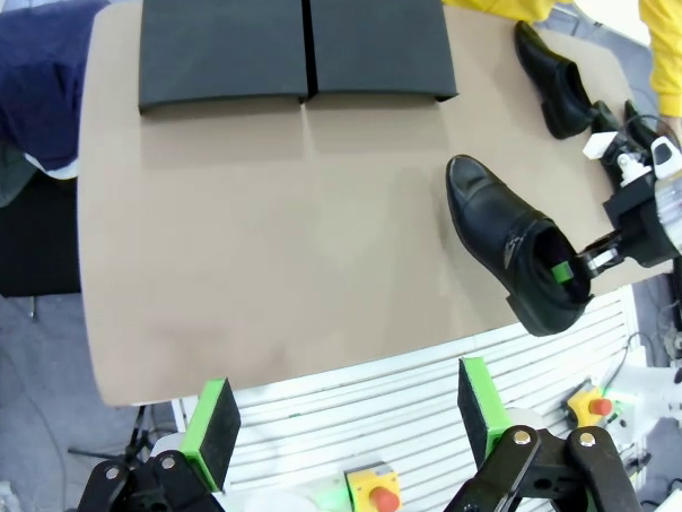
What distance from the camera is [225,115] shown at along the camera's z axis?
20.52 inches

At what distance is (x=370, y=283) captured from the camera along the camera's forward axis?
0.537m

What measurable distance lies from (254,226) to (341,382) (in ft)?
0.984

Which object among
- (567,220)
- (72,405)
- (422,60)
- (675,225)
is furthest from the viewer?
(72,405)

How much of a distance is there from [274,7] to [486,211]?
38.4 cm

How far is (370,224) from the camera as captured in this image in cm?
55.1

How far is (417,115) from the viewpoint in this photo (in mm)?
605

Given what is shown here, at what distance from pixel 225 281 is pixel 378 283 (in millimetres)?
198

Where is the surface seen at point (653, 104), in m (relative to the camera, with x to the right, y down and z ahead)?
(2.337, -1.145, 2.283)

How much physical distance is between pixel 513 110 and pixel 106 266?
2.284 ft

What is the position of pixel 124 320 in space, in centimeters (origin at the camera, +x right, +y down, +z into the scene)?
(-26.1, 7.7, 44.4)

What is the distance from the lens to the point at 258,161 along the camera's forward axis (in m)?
0.523

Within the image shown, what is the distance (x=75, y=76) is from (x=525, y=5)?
962 mm

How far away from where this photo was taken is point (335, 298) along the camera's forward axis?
520mm

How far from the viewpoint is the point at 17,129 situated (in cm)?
74.8

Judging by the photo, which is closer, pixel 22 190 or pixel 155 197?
pixel 155 197

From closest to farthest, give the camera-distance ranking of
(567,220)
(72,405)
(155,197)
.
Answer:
(155,197) → (567,220) → (72,405)

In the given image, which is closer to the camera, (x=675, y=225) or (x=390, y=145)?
(x=675, y=225)

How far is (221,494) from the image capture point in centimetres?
56.0

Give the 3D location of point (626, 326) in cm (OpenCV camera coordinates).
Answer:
(71.5, 17.3, 84.5)

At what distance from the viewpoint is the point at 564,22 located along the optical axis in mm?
2109

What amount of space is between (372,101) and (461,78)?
0.188 m

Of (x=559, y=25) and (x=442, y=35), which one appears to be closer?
(x=442, y=35)
